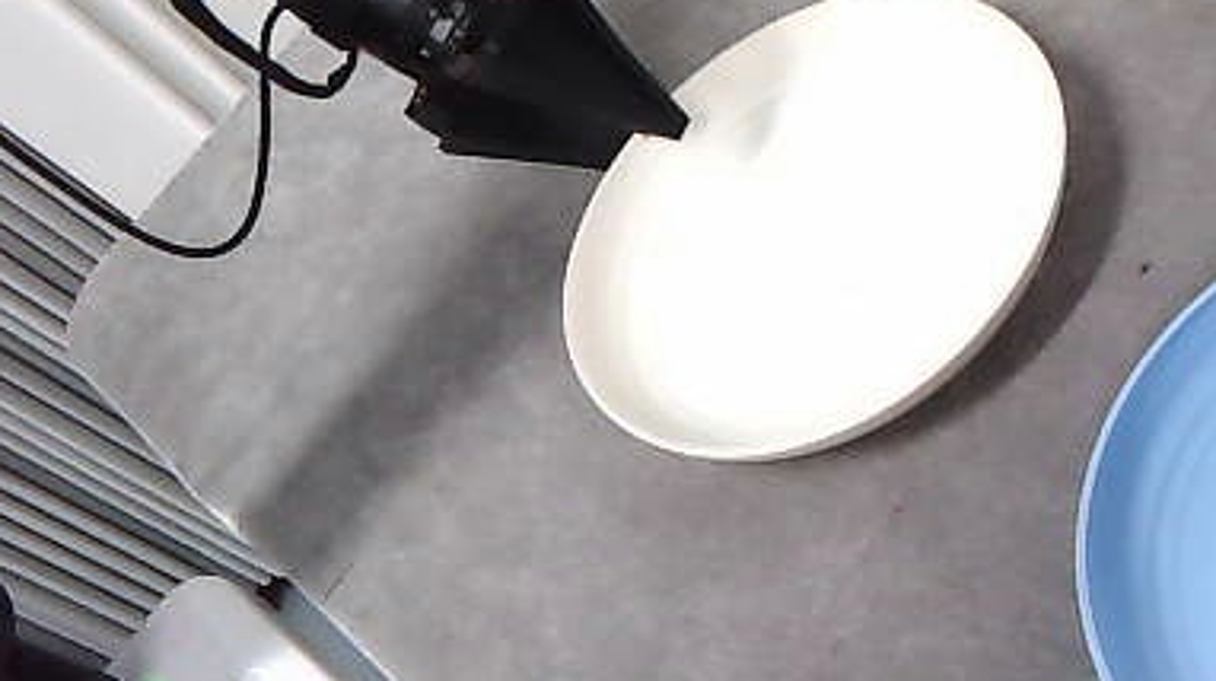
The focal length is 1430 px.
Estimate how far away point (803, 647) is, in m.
0.45
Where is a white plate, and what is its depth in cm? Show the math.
Position in the image: (797, 265)
Edges: (623, 424), (1019, 28)
Size in pixels = sqrt((1019 - 623)**2 + (424 - 28)**2) = 560 px
True size ~ 19.4 cm
Depth = focal length * true size / size in pixels = 1430 * 19.4 / 560 = 49.5 cm
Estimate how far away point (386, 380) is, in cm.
61.4
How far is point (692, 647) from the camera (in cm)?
46.7
